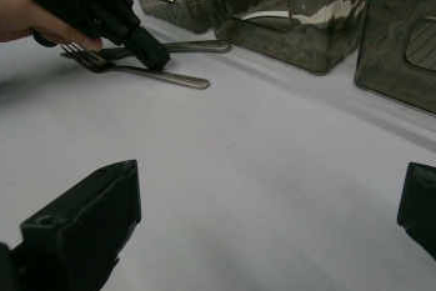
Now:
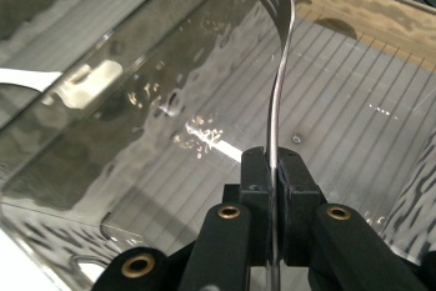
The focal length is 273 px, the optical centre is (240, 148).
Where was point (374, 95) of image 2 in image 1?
out of view
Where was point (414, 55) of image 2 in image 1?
out of view
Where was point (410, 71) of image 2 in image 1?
out of view
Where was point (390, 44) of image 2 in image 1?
out of view
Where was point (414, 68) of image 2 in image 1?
out of view
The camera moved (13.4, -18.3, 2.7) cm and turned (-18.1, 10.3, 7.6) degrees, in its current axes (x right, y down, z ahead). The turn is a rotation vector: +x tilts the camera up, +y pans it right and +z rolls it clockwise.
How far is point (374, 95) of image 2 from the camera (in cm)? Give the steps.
Same point in image 1: out of view, so can't triangulate
Depth ≈ 20.3 cm
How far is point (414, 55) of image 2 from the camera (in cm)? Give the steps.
Same point in image 1: out of view, so can't triangulate
Depth ≈ 21.5 cm
